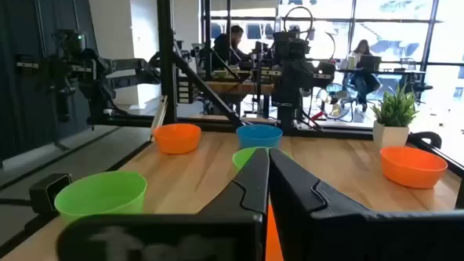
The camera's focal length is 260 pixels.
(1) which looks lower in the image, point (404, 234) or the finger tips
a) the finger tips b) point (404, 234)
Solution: b)
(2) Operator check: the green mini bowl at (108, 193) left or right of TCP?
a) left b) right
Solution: a)
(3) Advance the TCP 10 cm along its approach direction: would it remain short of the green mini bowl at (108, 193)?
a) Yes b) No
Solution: a)
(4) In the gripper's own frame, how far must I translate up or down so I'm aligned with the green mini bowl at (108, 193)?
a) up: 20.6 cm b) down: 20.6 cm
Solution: b)
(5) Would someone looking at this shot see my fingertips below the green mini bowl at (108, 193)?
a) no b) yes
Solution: a)
